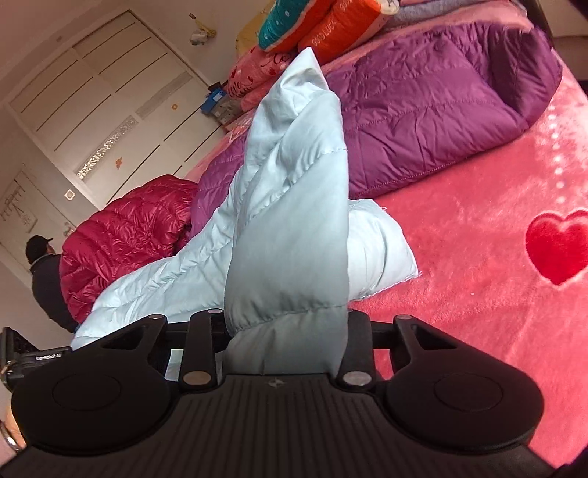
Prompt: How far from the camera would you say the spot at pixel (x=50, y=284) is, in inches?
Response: Approx. 40.7in

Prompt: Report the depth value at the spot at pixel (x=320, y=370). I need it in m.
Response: Approx. 0.063m

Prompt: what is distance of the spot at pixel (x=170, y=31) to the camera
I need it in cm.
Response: Approx. 206.7cm

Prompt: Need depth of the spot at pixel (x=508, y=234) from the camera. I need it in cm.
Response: Approx. 14.4cm

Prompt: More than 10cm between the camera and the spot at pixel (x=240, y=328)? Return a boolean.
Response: False

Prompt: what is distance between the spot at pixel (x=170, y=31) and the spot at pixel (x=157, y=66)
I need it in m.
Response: Approx. 0.411m

